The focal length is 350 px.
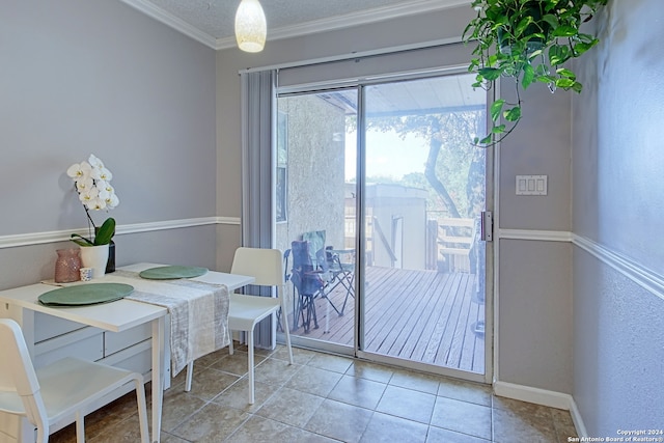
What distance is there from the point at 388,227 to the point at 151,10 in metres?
2.22

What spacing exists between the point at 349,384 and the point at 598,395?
4.32 feet

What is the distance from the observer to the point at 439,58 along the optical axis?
7.52 feet

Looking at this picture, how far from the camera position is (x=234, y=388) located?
2.22 meters

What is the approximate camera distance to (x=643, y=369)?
981mm

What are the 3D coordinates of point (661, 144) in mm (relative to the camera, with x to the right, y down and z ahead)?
(799, -186, 857)

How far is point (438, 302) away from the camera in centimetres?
247

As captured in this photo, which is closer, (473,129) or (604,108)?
(604,108)

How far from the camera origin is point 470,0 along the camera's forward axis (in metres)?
2.20

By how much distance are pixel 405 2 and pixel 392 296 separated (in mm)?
2011

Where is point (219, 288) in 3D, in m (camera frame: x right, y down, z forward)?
(-0.57, 0.34, 1.78)

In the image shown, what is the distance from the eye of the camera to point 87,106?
2092 mm

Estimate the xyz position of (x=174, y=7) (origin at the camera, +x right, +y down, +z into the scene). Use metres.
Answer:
(-1.08, -1.47, 2.44)

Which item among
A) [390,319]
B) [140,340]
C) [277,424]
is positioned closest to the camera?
[277,424]

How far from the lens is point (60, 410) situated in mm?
1230

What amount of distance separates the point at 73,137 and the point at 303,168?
1.50 metres

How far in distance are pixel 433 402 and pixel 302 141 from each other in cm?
205

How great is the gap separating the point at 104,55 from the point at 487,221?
258 centimetres

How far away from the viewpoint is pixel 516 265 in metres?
2.11

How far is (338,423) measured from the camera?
1.87 metres

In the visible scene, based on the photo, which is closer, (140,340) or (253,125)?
(140,340)

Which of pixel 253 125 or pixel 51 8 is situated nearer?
pixel 51 8

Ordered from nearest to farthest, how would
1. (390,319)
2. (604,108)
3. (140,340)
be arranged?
(604,108)
(140,340)
(390,319)
